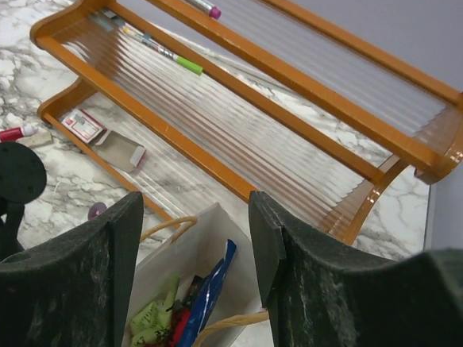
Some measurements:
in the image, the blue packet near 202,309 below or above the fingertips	below
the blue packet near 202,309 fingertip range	15.7 cm
